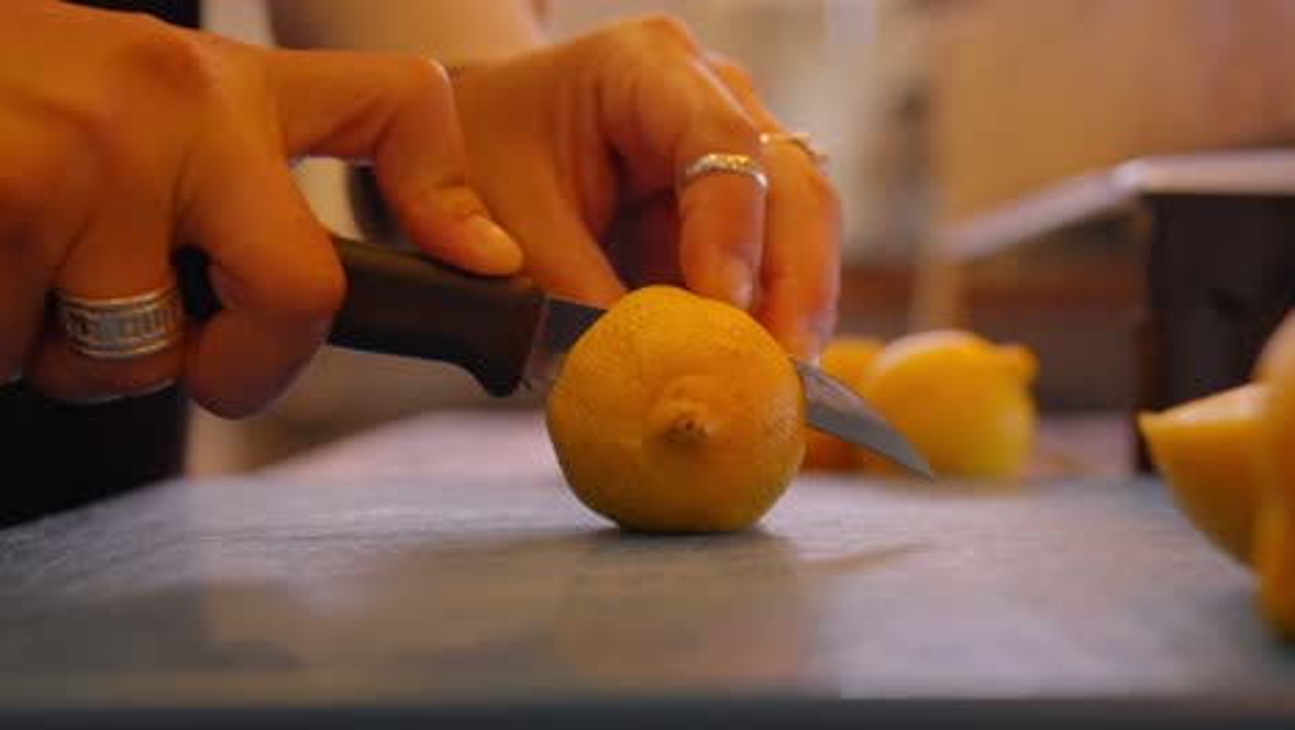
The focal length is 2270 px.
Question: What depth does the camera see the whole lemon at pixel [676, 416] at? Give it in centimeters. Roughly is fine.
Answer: It's 48 cm away.

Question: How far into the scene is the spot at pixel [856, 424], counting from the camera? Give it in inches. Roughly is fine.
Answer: About 22 in from the camera.

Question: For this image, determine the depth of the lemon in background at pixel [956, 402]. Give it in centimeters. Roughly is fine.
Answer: I'd say 72 cm.

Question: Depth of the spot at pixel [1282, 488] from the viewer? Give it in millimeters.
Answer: The spot at pixel [1282, 488] sits about 385 mm away.

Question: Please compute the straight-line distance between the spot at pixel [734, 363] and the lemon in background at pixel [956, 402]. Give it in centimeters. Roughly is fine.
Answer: The distance is about 24 cm.

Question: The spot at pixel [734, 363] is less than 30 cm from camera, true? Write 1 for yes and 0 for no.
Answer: 0

